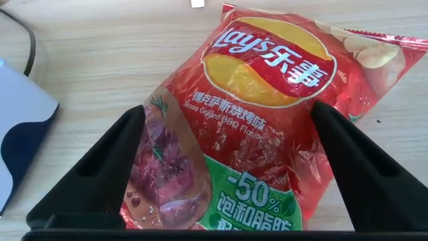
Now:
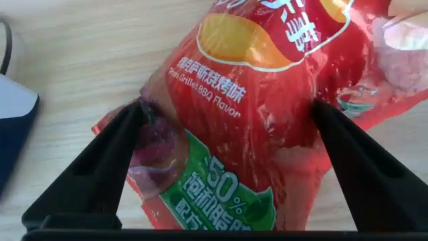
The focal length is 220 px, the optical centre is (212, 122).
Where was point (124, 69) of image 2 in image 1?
[144, 85]
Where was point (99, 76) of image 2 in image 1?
[119, 90]
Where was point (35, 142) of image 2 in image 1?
[50, 148]
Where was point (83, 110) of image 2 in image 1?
[101, 121]
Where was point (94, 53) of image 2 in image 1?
[115, 68]
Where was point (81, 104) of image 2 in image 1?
[99, 115]
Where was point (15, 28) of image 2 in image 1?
[38, 35]
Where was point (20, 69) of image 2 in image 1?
[40, 76]
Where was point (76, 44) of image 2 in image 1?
[98, 57]
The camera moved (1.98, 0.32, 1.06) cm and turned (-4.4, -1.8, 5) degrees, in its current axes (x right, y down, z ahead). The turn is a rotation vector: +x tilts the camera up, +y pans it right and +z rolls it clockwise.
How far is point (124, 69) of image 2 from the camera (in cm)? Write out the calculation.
Same point in image 1: (144, 85)
Lens distortion: small
Without the rotation = (144, 85) rotated by (4.4, 1.8, -5) degrees = (147, 74)
Parallax in x = 147 - 124 = 23 px
Pixels from centre = 147 - 212 = -65 px
Depth = (focal length * move right - pixels from centre * move ahead) / parallax = (220 * 1.98 - (-65) * 1.06) / 23 = (435.6 - (-68.9)) / 23 = 504.5 / 23 = 21.9 cm
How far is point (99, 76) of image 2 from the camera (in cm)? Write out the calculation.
Same point in image 1: (119, 90)
Lens distortion: small
Without the rotation = (119, 90) rotated by (4.4, 1.8, -5) degrees = (123, 81)
Parallax in x = 123 - 99 = 24 px
Pixels from centre = 123 - 212 = -89 px
Depth = (focal length * move right - pixels from centre * move ahead) / parallax = (220 * 1.98 - (-89) * 1.06) / 24 = (435.6 - (-94.34)) / 24 = 529.94 / 24 = 22.1 cm
